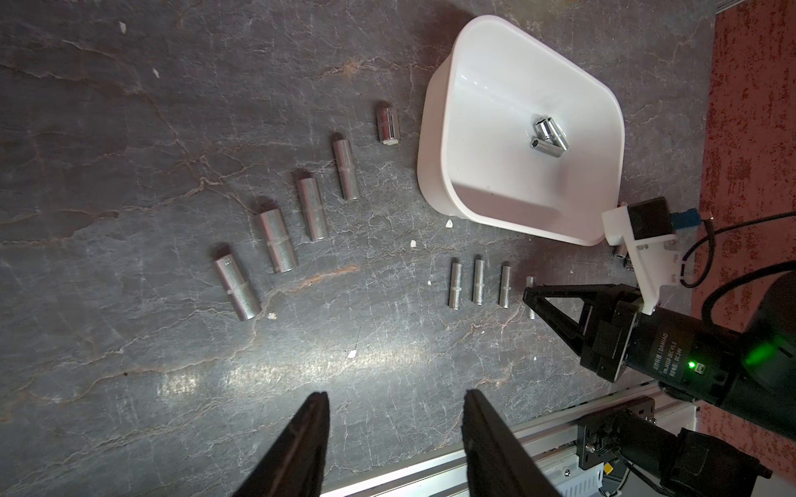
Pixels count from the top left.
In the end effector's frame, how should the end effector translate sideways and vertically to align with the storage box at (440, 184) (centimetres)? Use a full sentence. The gripper should go 3.8 cm to the right and 2.5 cm up.
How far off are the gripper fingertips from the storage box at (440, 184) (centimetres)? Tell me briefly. roughly 17.5 cm
